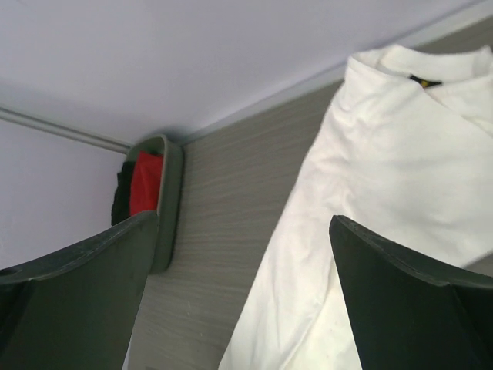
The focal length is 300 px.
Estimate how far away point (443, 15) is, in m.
0.37
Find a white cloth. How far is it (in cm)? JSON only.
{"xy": [399, 158], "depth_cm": 35.9}
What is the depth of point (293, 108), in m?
0.52
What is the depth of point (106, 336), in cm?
9.8
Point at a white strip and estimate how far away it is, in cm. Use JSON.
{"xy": [478, 11], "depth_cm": 34.4}
